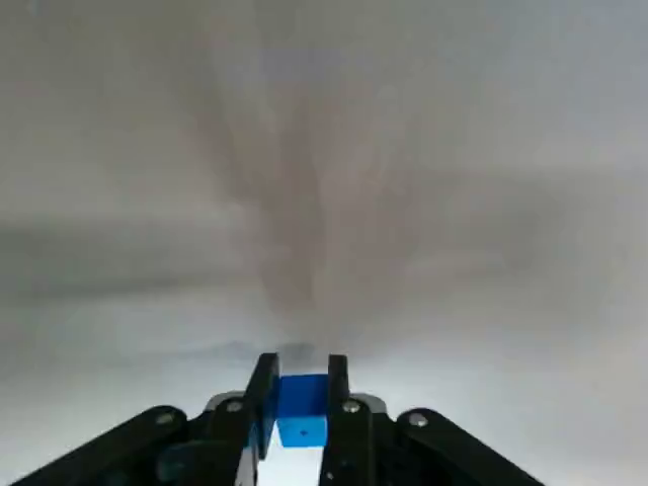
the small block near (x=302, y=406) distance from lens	142mm
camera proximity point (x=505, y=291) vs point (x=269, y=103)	point (x=269, y=103)
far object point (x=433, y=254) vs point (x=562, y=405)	point (x=562, y=405)
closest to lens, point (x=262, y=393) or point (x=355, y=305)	point (x=262, y=393)
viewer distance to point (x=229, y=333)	171mm
